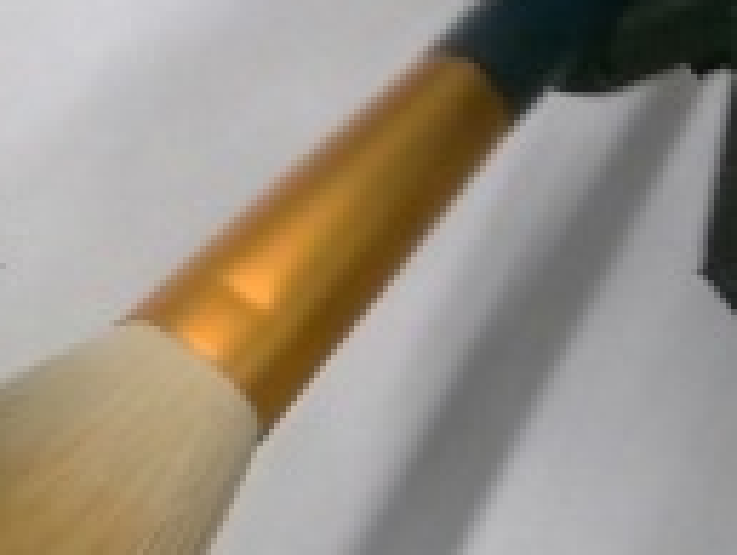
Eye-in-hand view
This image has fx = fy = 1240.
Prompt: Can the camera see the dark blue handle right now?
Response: yes

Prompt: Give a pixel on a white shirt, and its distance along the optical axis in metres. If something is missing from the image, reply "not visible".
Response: not visible

